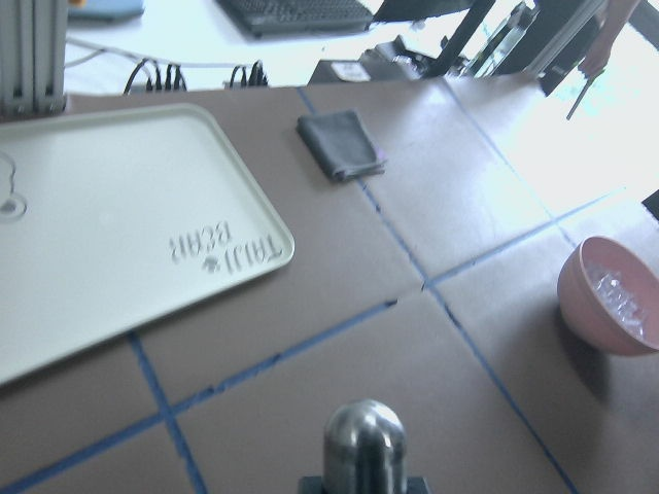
The spot at pixel (340, 171) appears at a camera distance of 70.7 cm.
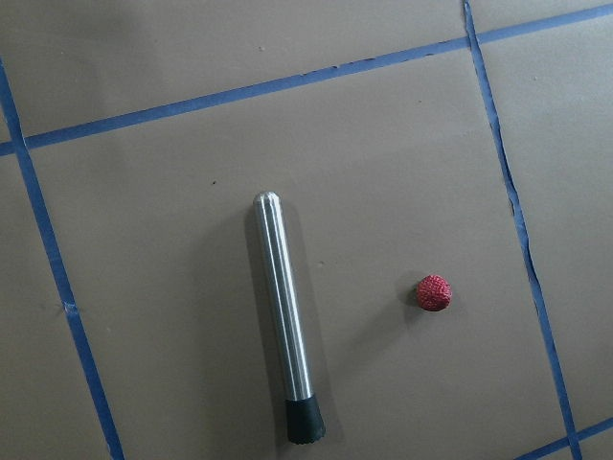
The spot at pixel (312, 148) appears at a camera distance of 39.0 cm.
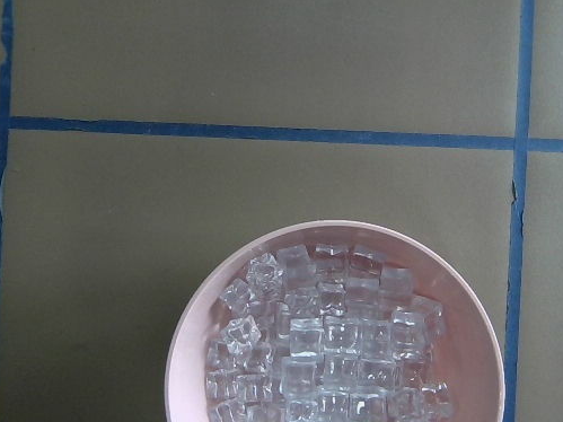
The spot at pixel (231, 272) appears at a camera distance of 33.4 cm.
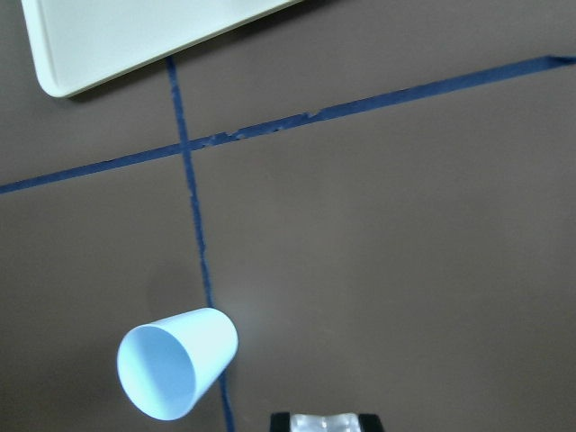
The spot at pixel (338, 254) appears at a camera distance of 34.8 cm.
